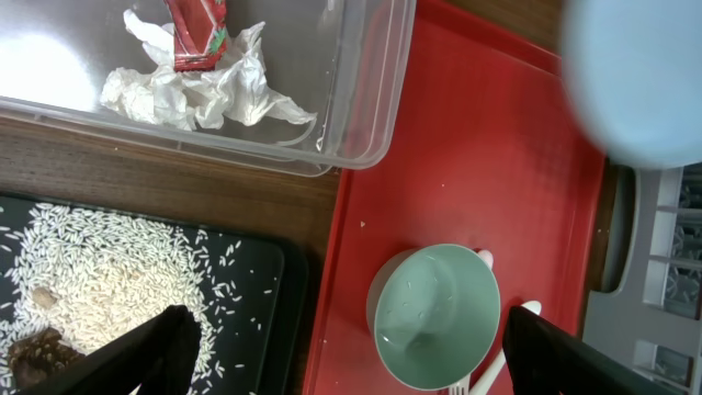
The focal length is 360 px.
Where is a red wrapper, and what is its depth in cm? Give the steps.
Pixel: (197, 25)
Edges: (175, 36), (227, 34)
Size in the image = √((227 − 175)² + (36 − 34)²) = 52 px
Real size ≈ 3.1 cm
Distance = focal length × real size ÷ size in the image = 360 × 3.1 ÷ 52 = 21.5 cm
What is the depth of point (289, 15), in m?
0.281
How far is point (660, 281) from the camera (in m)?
0.362
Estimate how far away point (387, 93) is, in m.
0.203
